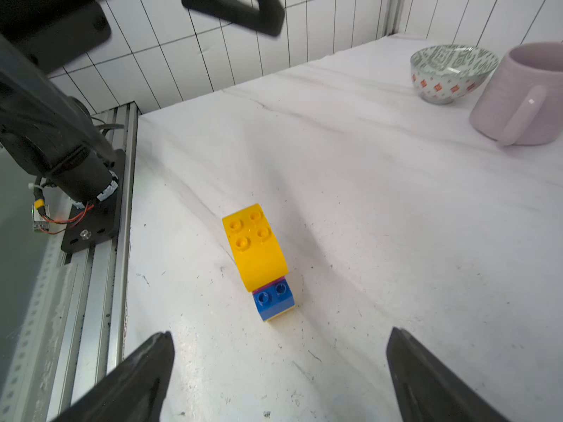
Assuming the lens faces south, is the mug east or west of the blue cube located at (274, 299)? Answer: West
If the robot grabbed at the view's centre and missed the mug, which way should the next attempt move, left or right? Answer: Right
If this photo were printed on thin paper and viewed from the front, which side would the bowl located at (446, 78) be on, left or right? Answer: Right
